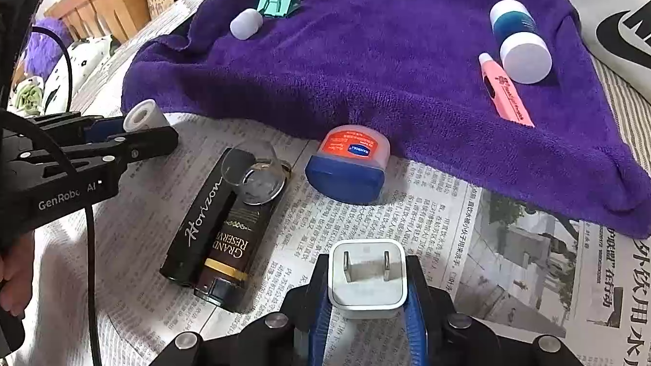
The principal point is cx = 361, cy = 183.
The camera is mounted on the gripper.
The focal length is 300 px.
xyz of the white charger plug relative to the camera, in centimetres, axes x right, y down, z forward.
[0.0, 3.1, 9.9]
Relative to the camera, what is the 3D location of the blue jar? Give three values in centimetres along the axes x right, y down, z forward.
[-0.8, -1.1, 13.2]
